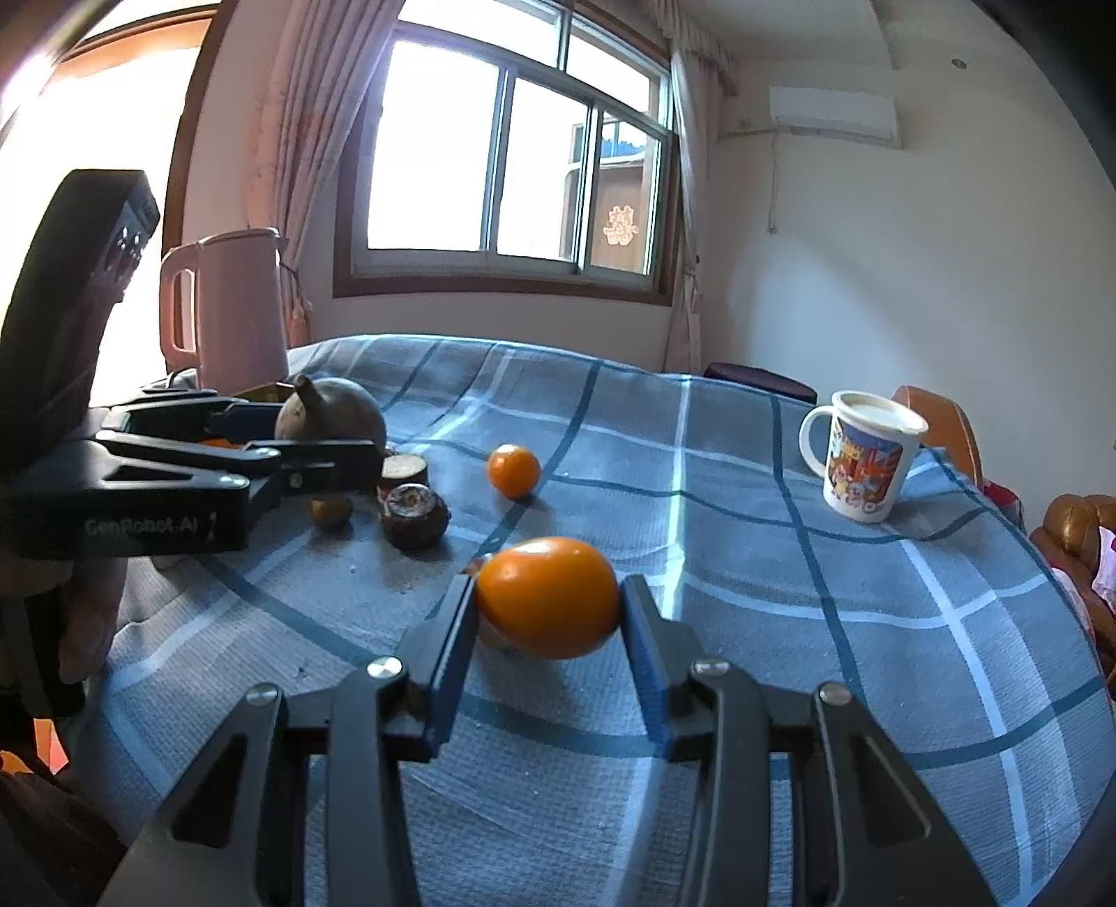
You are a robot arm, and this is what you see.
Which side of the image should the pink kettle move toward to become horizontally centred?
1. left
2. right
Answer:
2
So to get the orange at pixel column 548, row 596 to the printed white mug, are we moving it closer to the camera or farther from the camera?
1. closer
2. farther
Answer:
2
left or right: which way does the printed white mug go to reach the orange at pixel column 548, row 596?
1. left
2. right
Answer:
1
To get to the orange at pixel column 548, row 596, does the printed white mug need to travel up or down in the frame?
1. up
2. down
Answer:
2
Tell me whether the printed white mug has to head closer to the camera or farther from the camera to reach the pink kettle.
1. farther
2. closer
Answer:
1
